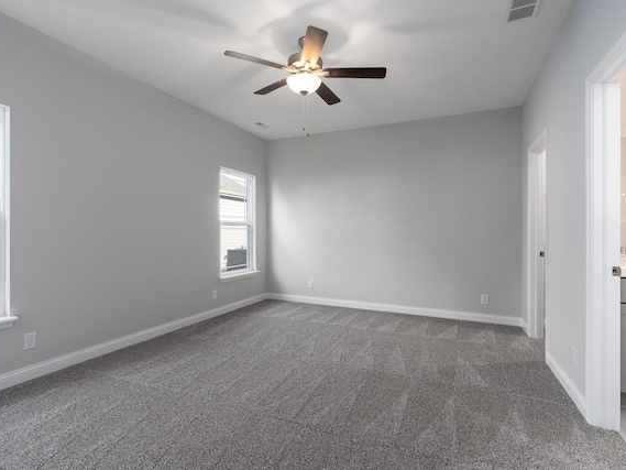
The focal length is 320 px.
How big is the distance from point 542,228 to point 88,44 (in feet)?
15.9

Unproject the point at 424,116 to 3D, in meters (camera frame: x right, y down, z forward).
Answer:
(1.51, -1.62, 4.35)

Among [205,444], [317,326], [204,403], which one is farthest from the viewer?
[317,326]

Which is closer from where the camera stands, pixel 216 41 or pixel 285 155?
pixel 216 41

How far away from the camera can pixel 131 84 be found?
323 centimetres

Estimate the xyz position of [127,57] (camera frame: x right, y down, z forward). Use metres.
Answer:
(-1.71, -1.63, 2.86)

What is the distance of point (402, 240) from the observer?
4.62 m

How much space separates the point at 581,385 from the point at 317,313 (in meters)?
3.04

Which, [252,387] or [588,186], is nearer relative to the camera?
[588,186]

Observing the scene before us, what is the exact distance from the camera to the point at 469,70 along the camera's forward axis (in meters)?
3.14

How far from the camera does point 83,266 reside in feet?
9.23

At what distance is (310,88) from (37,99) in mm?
2206

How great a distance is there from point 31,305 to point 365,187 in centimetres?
407

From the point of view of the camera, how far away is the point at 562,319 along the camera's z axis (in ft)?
8.14

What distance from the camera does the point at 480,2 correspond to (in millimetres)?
2224

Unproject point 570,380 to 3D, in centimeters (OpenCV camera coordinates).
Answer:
(184, 104, 231)

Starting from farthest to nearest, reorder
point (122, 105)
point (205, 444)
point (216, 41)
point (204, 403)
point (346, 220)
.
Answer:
point (346, 220), point (122, 105), point (216, 41), point (204, 403), point (205, 444)

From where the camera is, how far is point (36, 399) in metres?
2.19

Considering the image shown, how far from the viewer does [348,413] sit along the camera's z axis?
2.08m

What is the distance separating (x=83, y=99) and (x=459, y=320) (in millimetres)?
4890

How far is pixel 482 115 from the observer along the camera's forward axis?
13.8 ft

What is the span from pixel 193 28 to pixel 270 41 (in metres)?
0.61

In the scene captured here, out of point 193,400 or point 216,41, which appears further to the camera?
point 216,41
